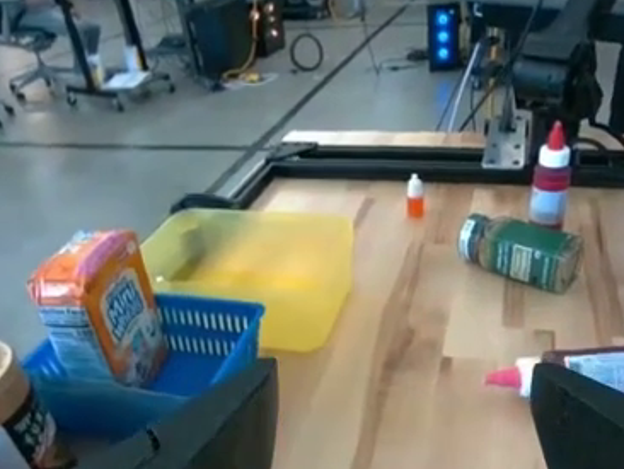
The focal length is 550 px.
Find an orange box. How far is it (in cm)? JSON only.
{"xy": [99, 304], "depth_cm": 37.0}
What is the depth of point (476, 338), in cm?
45.7
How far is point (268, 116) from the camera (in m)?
3.450
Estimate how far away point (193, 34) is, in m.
3.948
